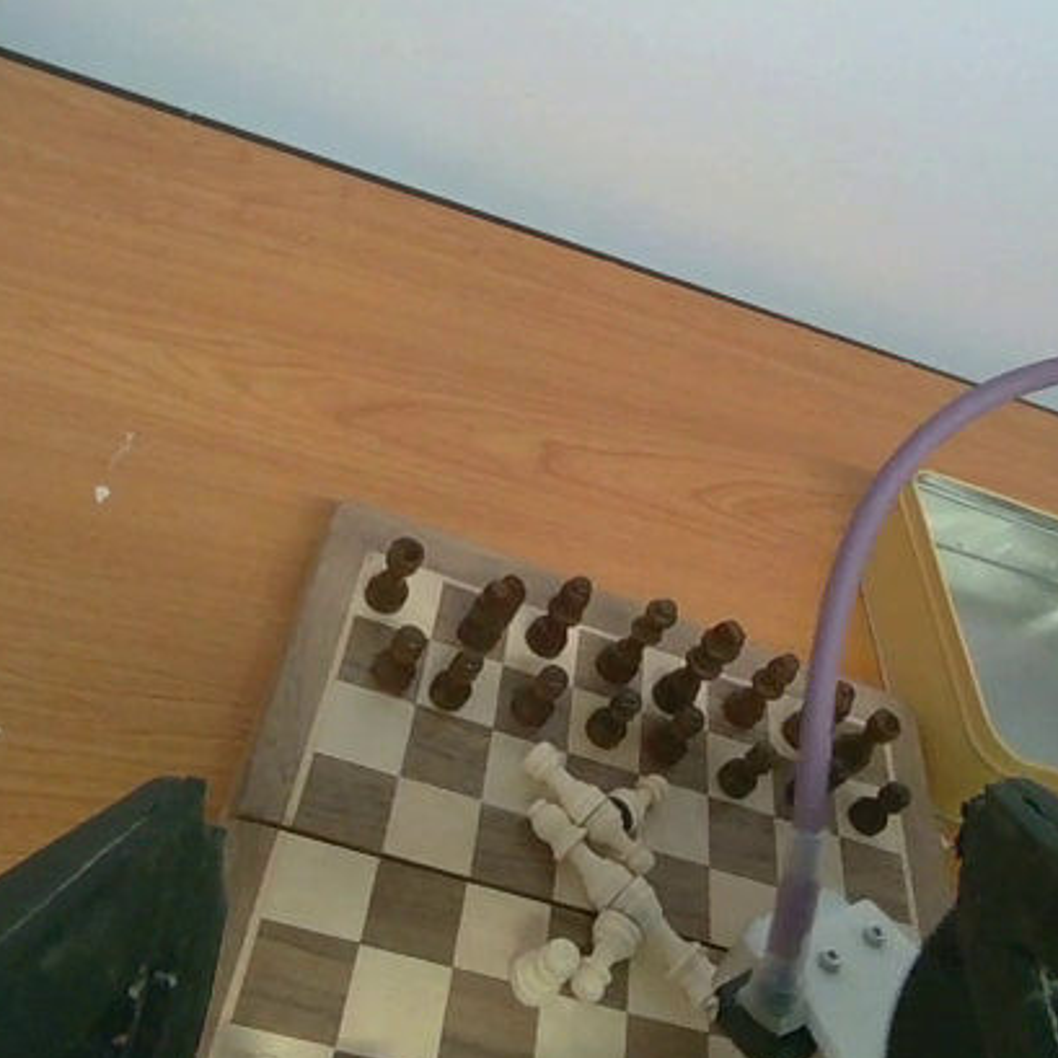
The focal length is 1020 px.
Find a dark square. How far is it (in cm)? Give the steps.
Location: (296, 979)
Opposite edges: (247, 970), (345, 995)
Apparent size = sqrt((345 - 247)^2 + (995 - 970)^2) = 101 px
Real size: about 3.0 cm
Distance = focal length * real size / apparent size = 1020 * 3.0 / 101 = 30.3 cm
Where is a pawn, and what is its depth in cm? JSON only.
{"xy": [394, 668], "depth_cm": 36.8}
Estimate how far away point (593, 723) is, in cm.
39.5
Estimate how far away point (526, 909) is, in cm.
34.0
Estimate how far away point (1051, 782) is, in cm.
45.4
